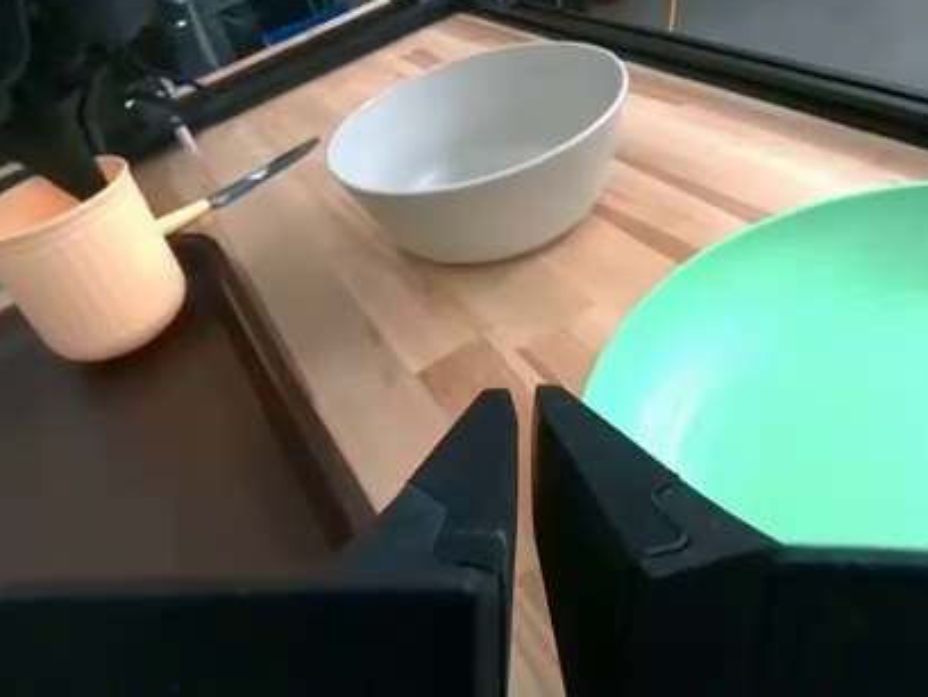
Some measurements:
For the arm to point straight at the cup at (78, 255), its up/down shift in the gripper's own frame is 62 millimeters down.
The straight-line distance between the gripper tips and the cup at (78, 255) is 344 millimeters.
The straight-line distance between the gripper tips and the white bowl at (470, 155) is 388 millimeters.
